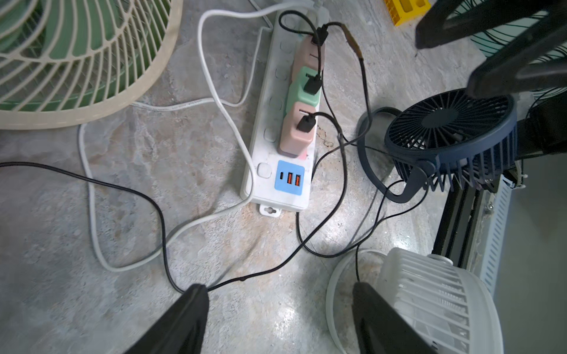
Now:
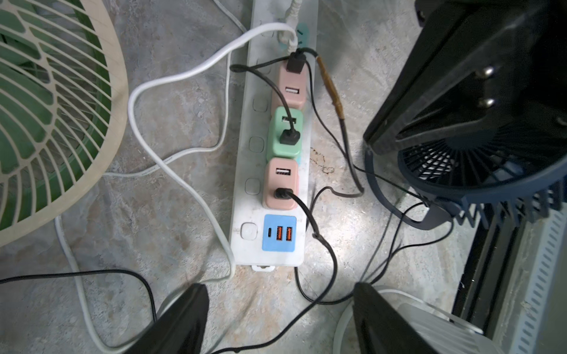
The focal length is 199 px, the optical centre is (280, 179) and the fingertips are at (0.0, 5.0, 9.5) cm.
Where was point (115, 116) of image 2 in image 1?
[164, 47]
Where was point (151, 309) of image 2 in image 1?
[161, 235]
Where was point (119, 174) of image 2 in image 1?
[149, 105]
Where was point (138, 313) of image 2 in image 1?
[145, 237]
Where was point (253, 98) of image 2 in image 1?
[276, 68]
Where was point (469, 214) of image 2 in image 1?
[440, 178]
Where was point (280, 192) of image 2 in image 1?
[306, 117]
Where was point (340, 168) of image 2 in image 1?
[337, 144]
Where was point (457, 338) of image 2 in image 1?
[440, 273]
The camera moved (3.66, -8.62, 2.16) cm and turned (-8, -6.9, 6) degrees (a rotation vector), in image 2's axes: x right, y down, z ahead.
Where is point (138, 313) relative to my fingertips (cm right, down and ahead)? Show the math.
Same point in image 1: (145, 237)
Lens distortion: small
With the camera's turn undone = (145, 237) rotated by (8, 6.9, -6) degrees = (186, 216)
Disparity in y = 216 - 313 = -97 px
Pixels from centre = 216 - 179 = 37 px
Depth = (focal length * move down - pixels from centre * move ahead) / disparity = (199 * (-8.62) - 37 * 2.16) / (-97) = (-1715.38 - 79.92) / (-97) = -1795.3 / (-97) = 18.5 cm
Right of the camera ≈ -13.3 cm
Down from the camera ≈ 11.7 cm
Offset = (right, down, depth) - fingertips = (-13.3, 11.7, 18.5) - (0.0, 5.0, 9.5) = (-13.3, 6.7, 9.0) cm
Between the fingers? no
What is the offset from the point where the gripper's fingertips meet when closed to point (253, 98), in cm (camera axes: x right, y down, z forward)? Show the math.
Same point in image 1: (276, 68)
Lens distortion: small
With the camera's turn undone = (276, 68) rotated by (8, 6.9, -6) degrees = (286, 28)
Disparity in y = 28 - 98 = -70 px
Pixels from centre = 28 - 179 = -151 px
Depth = (focal length * move down - pixels from centre * move ahead) / disparity = (199 * (-8.62) - (-151) * 2.16) / (-70) = (-1715.38 - (-326.16)) / (-70) = -1389.22 / (-70) = 19.8 cm
Right of the camera ≈ -2.7 cm
Down from the camera ≈ -7.5 cm
Offset = (right, down, depth) - fingertips = (-2.7, -7.5, 19.8) - (0.0, 5.0, 9.5) = (-2.7, -12.5, 10.3) cm
Between the fingers? no
